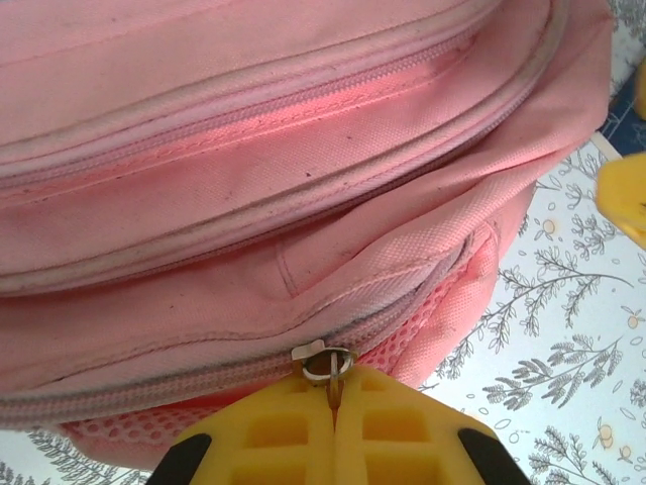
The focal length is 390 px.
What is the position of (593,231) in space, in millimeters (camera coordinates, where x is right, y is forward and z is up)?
(177, 258, 7)

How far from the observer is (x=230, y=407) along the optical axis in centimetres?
7.2

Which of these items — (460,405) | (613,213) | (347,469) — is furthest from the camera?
(460,405)

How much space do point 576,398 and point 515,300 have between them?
74mm

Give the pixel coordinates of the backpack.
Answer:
(302, 201)

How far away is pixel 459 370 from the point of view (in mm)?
219

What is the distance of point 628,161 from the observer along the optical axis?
0.369ft

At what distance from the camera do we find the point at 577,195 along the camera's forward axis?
0.846 ft

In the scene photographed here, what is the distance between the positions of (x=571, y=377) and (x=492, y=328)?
0.215 ft

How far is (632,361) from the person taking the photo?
0.255 m

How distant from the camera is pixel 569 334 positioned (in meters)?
0.243

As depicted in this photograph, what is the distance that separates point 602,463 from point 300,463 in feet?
0.889

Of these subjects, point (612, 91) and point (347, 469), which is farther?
point (612, 91)

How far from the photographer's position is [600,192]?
0.375ft

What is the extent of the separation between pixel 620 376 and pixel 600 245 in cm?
8.5

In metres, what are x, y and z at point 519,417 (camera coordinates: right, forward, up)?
(0.112, 0.227, -0.102)

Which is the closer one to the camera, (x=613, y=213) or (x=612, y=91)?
(x=613, y=213)

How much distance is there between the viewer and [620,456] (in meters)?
0.244
